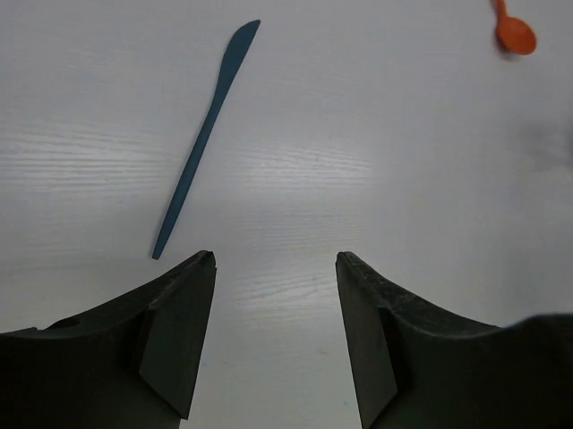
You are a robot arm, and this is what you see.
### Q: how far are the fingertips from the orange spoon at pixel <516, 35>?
About 36.6 cm straight-line.

